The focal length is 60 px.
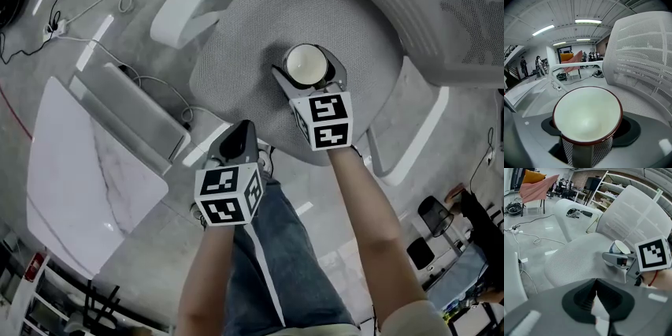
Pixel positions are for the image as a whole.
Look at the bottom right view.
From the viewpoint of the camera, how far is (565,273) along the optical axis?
0.161 m

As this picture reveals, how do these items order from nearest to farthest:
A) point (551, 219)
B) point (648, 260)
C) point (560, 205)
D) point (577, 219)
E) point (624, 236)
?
point (648, 260), point (560, 205), point (624, 236), point (551, 219), point (577, 219)

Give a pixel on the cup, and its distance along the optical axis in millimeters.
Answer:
[621,247], 183 millimeters

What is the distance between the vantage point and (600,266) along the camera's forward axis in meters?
0.220

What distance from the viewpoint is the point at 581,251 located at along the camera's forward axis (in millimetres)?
235

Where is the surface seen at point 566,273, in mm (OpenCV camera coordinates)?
(-62, 62, 161)

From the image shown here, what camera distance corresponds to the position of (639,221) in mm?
271

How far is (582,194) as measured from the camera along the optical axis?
2668 millimetres

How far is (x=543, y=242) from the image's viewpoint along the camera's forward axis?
63.1 cm

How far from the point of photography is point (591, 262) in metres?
0.217

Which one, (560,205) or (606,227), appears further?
(606,227)

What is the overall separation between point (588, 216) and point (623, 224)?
1.974 meters

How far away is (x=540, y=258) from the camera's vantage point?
1.671ft

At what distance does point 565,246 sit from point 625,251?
0.722ft

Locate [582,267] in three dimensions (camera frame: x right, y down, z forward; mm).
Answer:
(-18, 50, 193)

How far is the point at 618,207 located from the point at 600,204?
2048 mm

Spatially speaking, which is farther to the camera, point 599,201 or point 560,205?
point 599,201

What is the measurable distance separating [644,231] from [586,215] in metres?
2.125
